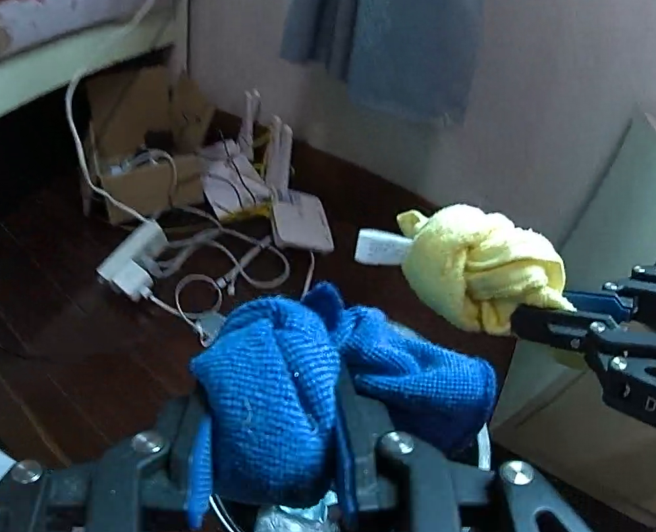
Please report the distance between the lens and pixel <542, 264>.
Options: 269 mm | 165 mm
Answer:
165 mm
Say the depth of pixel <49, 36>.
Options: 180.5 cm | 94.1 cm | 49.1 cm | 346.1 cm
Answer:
49.1 cm
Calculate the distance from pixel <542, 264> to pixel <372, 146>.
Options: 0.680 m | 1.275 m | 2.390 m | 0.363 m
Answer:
0.680 m
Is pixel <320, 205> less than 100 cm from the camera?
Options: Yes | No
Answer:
Yes
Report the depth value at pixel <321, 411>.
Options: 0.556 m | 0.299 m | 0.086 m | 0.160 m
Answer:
0.086 m
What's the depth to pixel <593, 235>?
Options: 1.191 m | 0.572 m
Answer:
0.572 m
